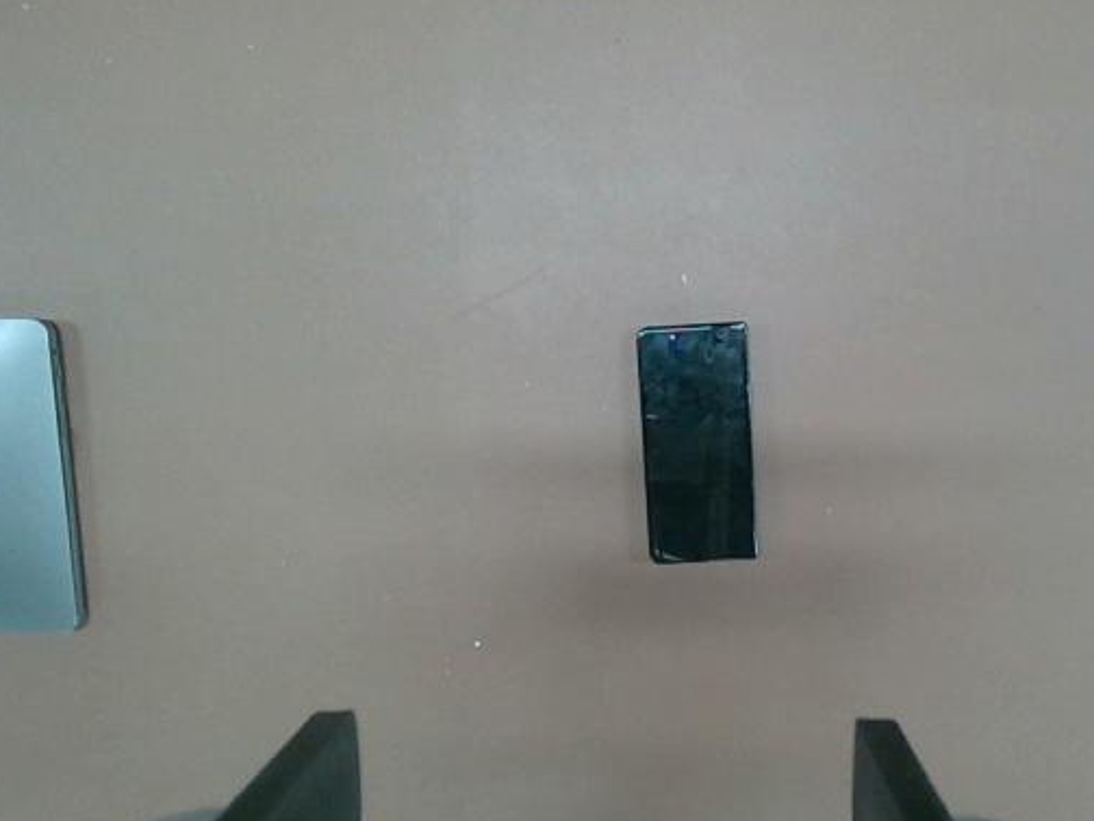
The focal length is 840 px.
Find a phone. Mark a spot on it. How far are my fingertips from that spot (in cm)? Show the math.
Where the fingertips would meet: at (614, 737), depth ≈ 16.4 cm
Phone: at (695, 374), depth ≈ 54.6 cm
Forward = object depth - fingertip depth = 54.6 - 16.4 = 38.2 cm
Right of the fingertips ≈ 2.8 cm
Down from the fingertips ≈ -9.6 cm
Distance = sqrt(forward^2 + right^2 + down^2) = sqrt(38.2^2 + 2.8^2 + (-9.6)^2) = 39.5 cm
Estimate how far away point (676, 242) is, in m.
0.541
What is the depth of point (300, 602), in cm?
57.6
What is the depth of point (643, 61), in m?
0.524
